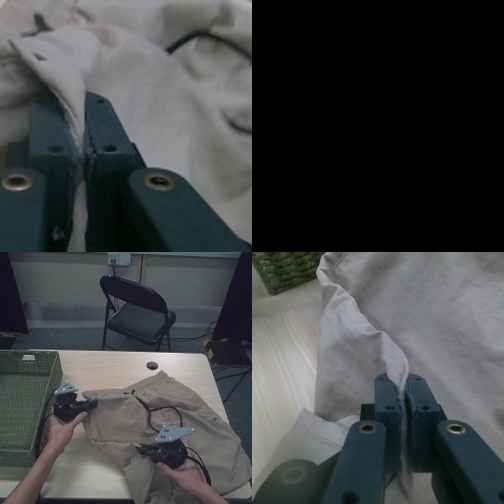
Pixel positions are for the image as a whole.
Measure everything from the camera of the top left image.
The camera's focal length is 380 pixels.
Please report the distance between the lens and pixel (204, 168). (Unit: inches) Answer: 9.9 inches
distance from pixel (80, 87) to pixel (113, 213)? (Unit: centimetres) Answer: 3.6 centimetres
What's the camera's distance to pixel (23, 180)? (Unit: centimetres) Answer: 7.2 centimetres
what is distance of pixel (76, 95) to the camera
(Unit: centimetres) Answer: 9.8 centimetres
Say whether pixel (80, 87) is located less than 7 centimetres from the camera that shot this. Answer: No
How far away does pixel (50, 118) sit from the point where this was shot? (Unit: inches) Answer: 3.7 inches
